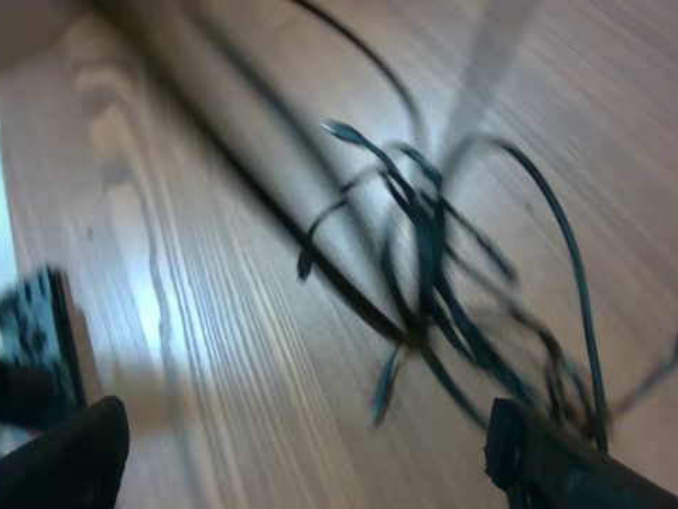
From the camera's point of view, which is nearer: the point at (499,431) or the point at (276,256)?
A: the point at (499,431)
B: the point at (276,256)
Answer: A
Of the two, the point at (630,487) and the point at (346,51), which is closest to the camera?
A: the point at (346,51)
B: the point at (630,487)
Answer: B
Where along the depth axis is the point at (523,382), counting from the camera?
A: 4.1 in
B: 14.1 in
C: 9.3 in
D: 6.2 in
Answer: B
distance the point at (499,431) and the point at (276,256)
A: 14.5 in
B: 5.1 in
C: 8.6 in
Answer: A
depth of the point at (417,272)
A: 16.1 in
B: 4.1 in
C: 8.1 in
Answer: A
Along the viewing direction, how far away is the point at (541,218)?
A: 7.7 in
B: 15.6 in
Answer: B
